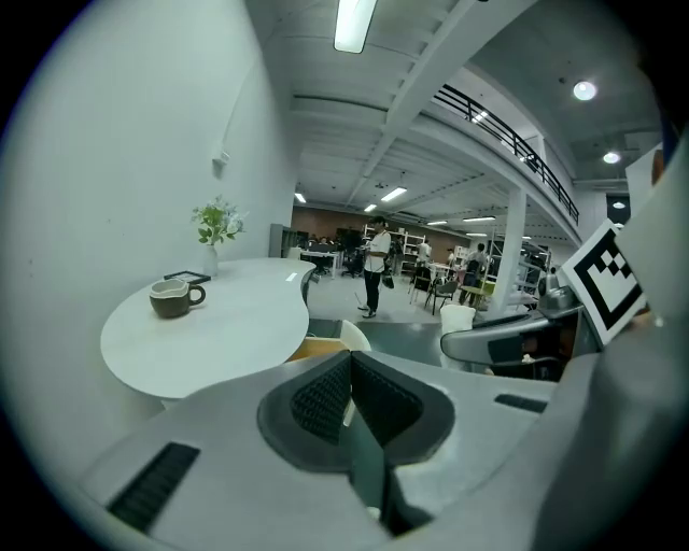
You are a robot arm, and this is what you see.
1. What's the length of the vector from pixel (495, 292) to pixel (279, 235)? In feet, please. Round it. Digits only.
9
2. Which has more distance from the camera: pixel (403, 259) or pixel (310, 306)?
pixel (403, 259)
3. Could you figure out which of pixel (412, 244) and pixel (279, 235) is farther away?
pixel (412, 244)
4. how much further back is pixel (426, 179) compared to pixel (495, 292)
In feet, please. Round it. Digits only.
3
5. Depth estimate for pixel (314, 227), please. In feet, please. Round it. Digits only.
14
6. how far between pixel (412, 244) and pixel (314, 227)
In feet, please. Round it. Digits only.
9
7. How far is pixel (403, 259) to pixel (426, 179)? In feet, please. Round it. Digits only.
7
